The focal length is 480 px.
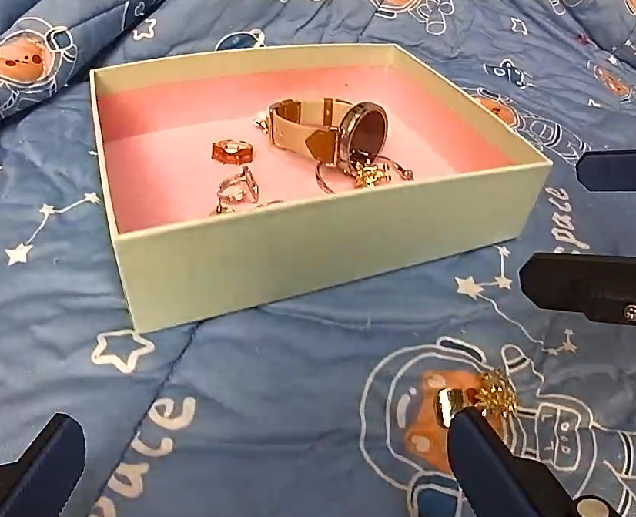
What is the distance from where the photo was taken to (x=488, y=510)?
86 mm

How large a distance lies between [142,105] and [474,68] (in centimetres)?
30.8

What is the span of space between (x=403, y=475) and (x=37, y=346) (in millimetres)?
136

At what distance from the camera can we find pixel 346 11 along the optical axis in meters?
0.378

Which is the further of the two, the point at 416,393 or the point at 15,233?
the point at 15,233

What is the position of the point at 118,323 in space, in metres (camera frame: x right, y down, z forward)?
(-0.075, 0.024, 0.166)

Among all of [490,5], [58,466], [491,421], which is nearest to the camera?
[58,466]

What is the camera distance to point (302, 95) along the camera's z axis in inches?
11.65

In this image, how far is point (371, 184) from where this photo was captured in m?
0.246

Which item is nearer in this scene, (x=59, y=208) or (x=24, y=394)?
(x=24, y=394)

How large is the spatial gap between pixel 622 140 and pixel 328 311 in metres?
0.342

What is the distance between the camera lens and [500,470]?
0.084 meters

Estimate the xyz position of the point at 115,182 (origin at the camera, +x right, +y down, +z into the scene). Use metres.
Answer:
(-0.105, -0.041, 0.230)

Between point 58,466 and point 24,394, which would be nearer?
point 58,466

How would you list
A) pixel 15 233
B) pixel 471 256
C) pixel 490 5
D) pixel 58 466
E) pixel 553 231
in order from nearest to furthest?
pixel 58 466
pixel 15 233
pixel 471 256
pixel 553 231
pixel 490 5

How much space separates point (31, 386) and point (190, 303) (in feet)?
0.215

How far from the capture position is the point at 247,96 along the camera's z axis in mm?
279

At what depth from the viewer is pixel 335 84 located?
30.1 centimetres

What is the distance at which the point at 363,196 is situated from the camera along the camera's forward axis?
16.7 cm

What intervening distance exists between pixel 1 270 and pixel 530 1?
0.565m

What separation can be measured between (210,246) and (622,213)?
0.275m

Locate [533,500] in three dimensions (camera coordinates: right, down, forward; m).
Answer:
(0.041, 0.043, 0.073)

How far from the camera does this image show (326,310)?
0.617ft
